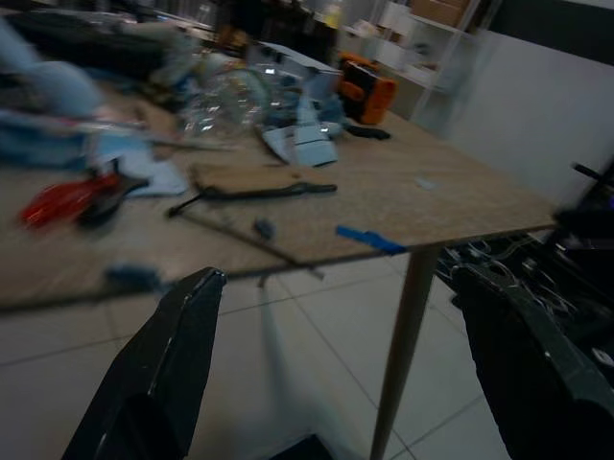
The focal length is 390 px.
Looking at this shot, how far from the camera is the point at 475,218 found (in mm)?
483

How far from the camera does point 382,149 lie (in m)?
0.623

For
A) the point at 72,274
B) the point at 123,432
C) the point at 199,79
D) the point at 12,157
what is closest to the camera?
the point at 123,432

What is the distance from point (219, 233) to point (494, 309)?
253 millimetres

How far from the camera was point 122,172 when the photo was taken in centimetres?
32.4

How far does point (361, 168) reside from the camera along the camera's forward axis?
0.521m

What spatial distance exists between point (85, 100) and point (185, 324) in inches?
14.72

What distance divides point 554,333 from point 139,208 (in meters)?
0.299

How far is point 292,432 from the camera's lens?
35.25 inches

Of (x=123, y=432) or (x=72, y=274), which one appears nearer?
(x=123, y=432)

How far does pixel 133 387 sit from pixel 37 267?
0.711 ft

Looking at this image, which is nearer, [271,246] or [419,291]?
[271,246]

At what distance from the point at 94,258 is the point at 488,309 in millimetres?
245

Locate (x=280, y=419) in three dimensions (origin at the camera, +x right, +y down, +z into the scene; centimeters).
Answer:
(-7.4, 45.1, 91.5)

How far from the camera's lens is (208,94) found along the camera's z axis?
482 millimetres

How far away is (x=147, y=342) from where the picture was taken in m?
0.074

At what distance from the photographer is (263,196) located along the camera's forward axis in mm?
374

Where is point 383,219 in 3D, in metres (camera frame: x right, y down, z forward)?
(0.075, -0.008, 0.411)

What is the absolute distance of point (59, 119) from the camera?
34.6cm

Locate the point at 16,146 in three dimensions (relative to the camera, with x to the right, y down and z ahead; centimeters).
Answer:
(-23.5, -6.5, 30.9)

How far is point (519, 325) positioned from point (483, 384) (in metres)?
0.020

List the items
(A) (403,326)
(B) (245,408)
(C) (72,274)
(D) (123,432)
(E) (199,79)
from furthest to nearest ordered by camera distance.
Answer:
(B) (245,408), (A) (403,326), (E) (199,79), (C) (72,274), (D) (123,432)

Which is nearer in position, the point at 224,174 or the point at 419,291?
the point at 224,174
